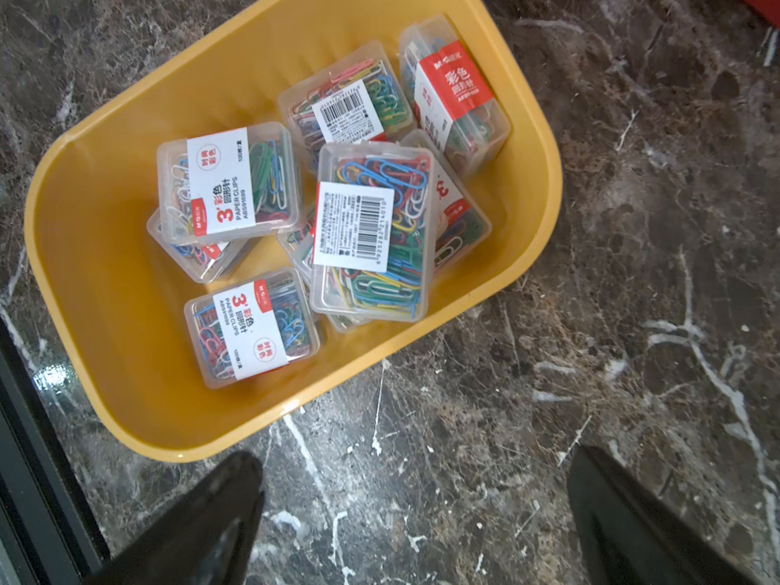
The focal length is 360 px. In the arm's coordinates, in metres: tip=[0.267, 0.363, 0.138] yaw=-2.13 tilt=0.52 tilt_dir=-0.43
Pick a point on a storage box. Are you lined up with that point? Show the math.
Storage box: pixel (117, 296)
Spot straight below the gripper: (432, 363)
Offset right in the image ≈ -0.173 m
Offset up in the image ≈ 0.038 m
Image right, in the arm's axes = (cos(yaw), sin(yaw)) = (cos(-2.13), sin(-2.13)) = (-0.531, -0.848)
Image up, in the arm's axes = (-sin(yaw), cos(yaw)) = (0.848, -0.531)
Move = offset right * image right + offset up * image up = -0.173 * (-0.531, -0.848) + 0.038 * (0.848, -0.531) = (0.124, 0.127) m
Target = tip + move = (0.267, 0.363) + (0.124, 0.127) = (0.391, 0.490) m
Length of the move = sqrt(0.124^2 + 0.127^2) = 0.177 m
Lined up (within 0.02 m)? 0.177 >= 0.02, so no
